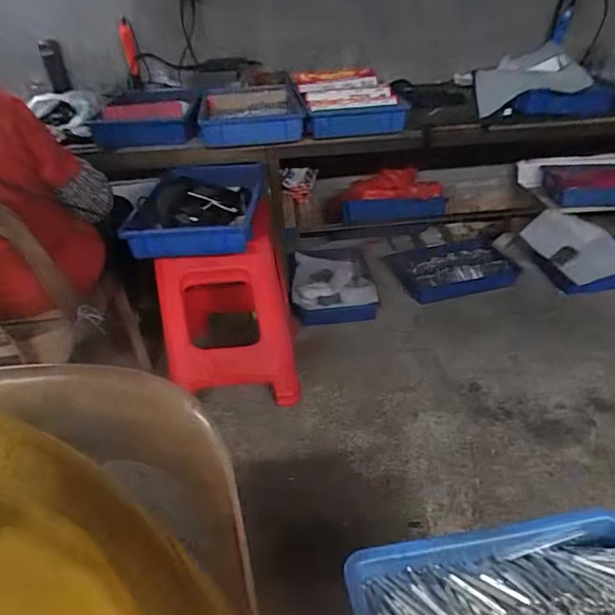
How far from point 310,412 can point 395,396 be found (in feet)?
0.790

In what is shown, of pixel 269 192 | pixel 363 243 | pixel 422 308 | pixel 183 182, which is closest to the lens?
pixel 183 182

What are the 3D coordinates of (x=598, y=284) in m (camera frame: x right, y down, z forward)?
(1.008, -0.079, 1.637)

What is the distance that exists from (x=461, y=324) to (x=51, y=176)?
1225 millimetres

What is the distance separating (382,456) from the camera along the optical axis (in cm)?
117.5

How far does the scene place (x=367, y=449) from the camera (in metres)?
1.191

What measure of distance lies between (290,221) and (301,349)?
0.402 meters

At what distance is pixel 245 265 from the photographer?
1.122 metres

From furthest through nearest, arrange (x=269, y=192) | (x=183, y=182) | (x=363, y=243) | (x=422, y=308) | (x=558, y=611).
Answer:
(x=363, y=243)
(x=422, y=308)
(x=269, y=192)
(x=183, y=182)
(x=558, y=611)

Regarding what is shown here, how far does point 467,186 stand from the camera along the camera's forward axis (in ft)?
6.215

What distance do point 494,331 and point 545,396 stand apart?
0.885 ft

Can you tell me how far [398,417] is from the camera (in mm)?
1258

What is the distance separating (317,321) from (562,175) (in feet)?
3.632

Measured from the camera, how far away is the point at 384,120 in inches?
49.00

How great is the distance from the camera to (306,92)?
1.342 metres

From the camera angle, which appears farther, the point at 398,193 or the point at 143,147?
the point at 398,193

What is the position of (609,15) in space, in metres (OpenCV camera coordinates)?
(1.031, -0.997, 1.616)

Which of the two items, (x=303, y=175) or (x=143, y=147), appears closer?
(x=143, y=147)

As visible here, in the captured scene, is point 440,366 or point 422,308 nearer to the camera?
point 440,366

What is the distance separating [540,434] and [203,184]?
108.7 cm

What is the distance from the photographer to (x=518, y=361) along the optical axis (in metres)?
1.384

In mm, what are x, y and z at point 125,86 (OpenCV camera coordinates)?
(-565, -687, 1471)

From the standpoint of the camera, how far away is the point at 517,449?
1.172 meters
